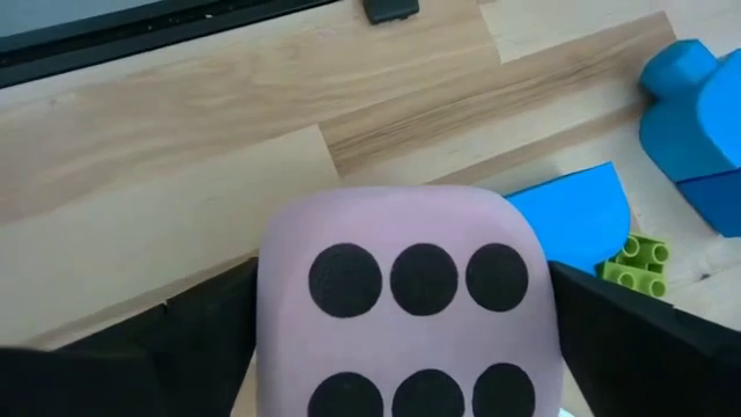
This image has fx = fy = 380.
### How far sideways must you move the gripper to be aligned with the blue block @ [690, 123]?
right by 139 mm

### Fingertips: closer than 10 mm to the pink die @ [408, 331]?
nope

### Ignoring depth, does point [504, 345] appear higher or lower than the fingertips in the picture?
lower

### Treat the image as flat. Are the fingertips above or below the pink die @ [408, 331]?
above

